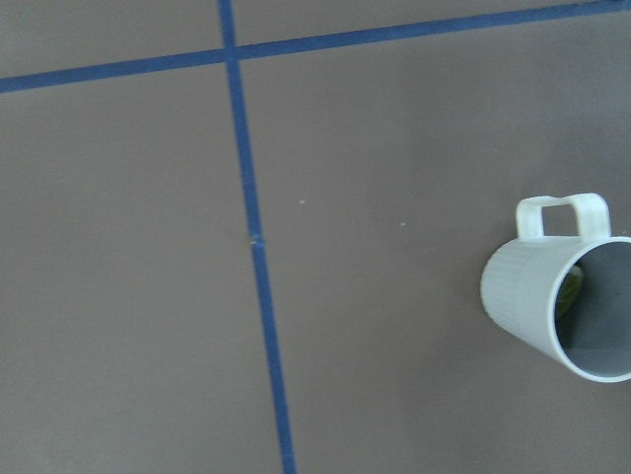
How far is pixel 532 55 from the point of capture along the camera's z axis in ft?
1.143

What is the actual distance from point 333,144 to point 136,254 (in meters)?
0.165

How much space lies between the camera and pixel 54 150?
0.325 meters

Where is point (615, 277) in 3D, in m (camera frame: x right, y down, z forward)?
(0.201, 0.026, 0.306)

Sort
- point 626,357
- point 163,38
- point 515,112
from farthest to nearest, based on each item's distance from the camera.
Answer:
point 515,112
point 163,38
point 626,357

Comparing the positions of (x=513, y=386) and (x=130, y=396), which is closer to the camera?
(x=130, y=396)

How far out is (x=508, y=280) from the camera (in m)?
0.315

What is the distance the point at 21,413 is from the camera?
0.331 meters

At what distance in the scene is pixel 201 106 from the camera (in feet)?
1.087

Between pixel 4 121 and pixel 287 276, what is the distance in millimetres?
227

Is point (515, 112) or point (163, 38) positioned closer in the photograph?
point (163, 38)

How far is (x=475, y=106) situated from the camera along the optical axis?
34.7cm

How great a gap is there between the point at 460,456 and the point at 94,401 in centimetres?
28.2

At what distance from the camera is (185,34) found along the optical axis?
328mm

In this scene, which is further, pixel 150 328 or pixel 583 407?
pixel 583 407

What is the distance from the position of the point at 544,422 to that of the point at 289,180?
0.911 ft

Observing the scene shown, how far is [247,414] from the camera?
0.345m

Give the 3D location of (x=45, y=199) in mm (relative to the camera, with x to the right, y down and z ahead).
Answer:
(-192, -28, 326)

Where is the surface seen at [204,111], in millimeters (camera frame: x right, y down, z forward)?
(-80, -93, 332)

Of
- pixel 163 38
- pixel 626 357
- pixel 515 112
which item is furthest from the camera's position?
pixel 515 112

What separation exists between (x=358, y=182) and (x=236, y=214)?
0.094m

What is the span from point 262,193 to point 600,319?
255mm

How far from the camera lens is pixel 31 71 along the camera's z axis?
0.321m
